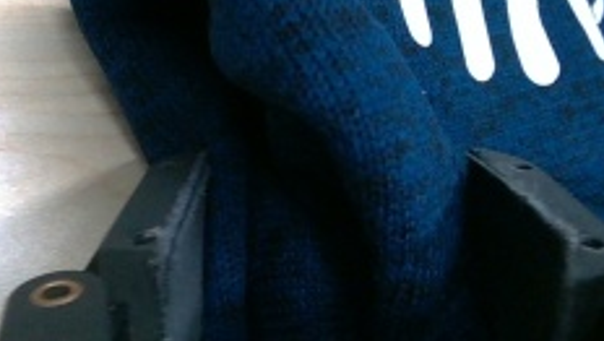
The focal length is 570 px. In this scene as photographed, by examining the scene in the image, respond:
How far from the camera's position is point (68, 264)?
9.6 centimetres

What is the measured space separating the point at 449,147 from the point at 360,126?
0.81 inches

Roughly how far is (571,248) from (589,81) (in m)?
0.09

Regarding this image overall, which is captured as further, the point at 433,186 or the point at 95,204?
the point at 95,204

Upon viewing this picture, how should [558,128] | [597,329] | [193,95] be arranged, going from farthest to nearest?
1. [558,128]
2. [193,95]
3. [597,329]

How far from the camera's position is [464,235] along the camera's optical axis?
0.09m

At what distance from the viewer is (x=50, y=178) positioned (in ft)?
0.33

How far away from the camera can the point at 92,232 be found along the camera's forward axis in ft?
0.33

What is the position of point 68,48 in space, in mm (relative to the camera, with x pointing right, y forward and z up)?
(-48, 115, 25)

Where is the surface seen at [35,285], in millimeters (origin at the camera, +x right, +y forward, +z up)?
(-30, 64, -13)

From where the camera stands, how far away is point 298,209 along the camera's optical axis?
88 millimetres

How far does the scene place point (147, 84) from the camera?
0.314 feet

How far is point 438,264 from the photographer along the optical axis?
8.1 cm

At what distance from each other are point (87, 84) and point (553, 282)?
0.09 meters

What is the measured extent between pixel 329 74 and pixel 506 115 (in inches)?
2.03

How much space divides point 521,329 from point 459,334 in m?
0.01

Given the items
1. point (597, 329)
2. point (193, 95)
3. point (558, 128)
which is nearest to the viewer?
point (597, 329)

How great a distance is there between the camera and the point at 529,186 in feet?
0.27

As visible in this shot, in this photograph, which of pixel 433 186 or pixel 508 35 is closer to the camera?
pixel 433 186

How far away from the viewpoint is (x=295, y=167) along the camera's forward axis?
3.42 inches

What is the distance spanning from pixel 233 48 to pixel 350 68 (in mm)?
16

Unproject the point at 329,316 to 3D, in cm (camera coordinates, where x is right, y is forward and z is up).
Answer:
(0.4, 8.4, -2.2)
